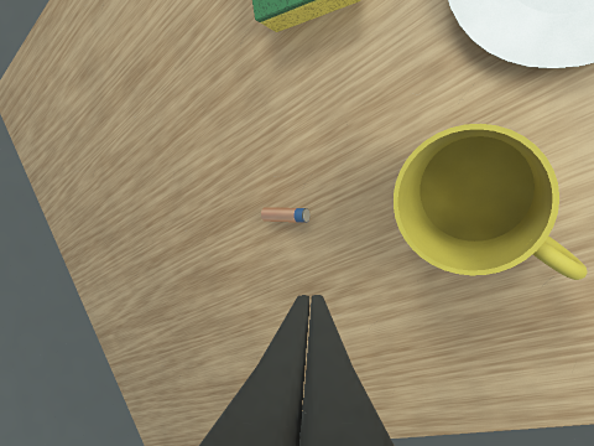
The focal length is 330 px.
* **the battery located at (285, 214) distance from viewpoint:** 329 millimeters.
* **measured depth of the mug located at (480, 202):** 247 millimeters.
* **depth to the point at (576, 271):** 173 millimeters.
